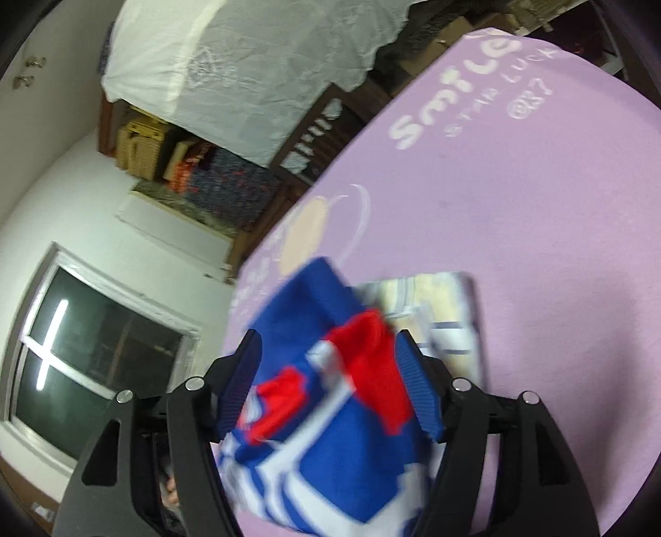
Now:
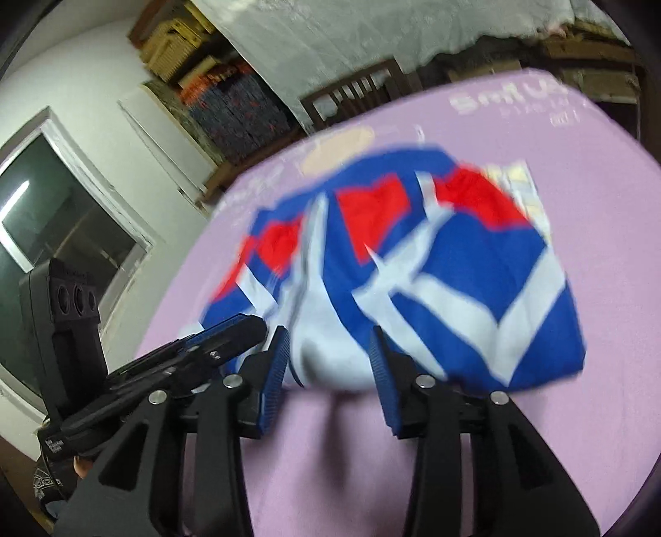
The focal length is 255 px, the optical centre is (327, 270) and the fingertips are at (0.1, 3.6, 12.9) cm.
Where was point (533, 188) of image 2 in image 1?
[467, 327]
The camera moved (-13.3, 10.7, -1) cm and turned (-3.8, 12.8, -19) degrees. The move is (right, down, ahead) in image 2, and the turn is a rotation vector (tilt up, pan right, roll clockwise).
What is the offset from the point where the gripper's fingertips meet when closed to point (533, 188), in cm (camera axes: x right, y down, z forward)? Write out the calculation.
Match in image 1: (467, 327)
Lens distortion: too large to triangulate
Depth by eye: about 15.4 cm
Right of the camera: about 17.6 cm
Down from the camera: about -7.0 cm
Offset = (right, down, depth) - fingertips = (17.6, -7.0, 15.4) - (0.1, 3.6, 12.9) = (17.5, -10.6, 2.5) cm
Between the fingers? no
